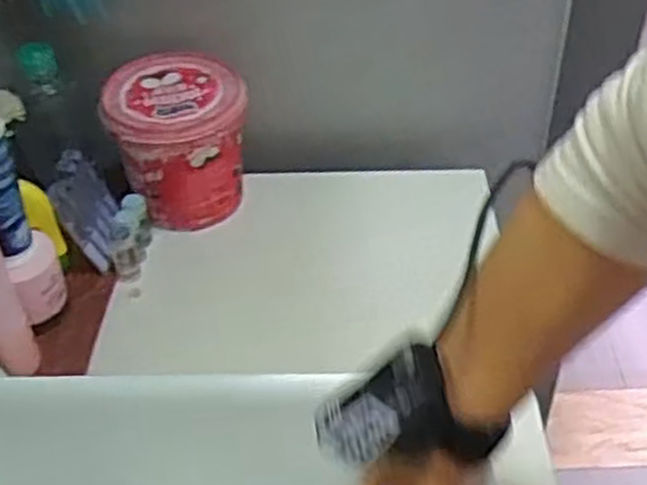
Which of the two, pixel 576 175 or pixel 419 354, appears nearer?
pixel 576 175

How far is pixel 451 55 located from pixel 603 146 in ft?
1.794

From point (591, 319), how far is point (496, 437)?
0.078m

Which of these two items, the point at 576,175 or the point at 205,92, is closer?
the point at 576,175

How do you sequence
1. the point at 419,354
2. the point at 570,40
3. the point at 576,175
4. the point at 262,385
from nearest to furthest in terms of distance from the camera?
the point at 576,175 → the point at 419,354 → the point at 262,385 → the point at 570,40

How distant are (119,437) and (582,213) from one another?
12.91 inches

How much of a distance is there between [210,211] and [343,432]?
45.1 centimetres

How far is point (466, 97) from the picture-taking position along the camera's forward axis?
881 millimetres

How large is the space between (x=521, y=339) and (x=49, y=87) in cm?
53.0

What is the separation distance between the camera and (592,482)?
1.360 meters

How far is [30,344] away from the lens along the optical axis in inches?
26.77

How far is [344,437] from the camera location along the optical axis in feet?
1.303

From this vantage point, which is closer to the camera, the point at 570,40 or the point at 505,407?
the point at 505,407

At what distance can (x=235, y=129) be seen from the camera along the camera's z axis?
762 millimetres

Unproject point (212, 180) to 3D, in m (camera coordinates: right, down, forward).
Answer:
(-0.107, -0.060, 0.794)

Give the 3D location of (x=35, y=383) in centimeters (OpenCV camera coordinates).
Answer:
(-17.9, 8.8, 51.9)

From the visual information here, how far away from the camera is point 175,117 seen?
75.2 cm

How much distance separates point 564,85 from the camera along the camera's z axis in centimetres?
87.2

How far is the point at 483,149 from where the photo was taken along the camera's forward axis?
2.966ft

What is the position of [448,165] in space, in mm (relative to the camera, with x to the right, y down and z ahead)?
(139, -86, 913)

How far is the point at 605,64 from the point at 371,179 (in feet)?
0.908

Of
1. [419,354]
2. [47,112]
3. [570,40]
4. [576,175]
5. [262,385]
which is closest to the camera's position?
[576,175]

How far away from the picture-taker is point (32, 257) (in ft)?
2.234
